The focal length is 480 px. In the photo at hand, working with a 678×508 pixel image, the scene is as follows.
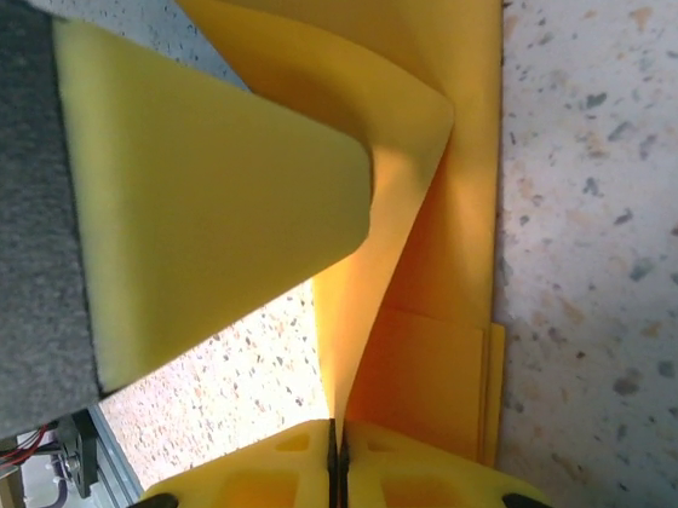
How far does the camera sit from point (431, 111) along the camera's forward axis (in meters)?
0.078

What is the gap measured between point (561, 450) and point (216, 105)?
0.235ft

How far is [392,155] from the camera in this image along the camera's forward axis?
83 millimetres

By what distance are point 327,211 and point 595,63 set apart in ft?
0.136

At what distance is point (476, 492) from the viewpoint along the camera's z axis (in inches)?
2.44

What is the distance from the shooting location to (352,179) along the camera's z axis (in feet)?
0.210

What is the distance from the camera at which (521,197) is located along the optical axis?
0.075m

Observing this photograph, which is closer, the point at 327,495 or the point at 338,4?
the point at 327,495

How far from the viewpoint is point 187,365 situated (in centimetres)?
18.2

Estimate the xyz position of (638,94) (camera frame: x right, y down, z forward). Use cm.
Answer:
(3.8, -2.0, 6.1)

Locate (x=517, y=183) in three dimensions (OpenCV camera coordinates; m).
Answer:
(0.028, -0.011, 0.075)

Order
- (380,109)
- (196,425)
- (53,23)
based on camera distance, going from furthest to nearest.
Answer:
(196,425) → (380,109) → (53,23)

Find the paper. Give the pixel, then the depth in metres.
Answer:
(426, 373), 0.086 metres

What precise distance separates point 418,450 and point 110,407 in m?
0.257

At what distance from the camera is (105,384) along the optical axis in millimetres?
47

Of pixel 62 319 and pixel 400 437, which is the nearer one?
pixel 62 319

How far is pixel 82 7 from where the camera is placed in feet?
0.712

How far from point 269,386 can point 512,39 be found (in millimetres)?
107
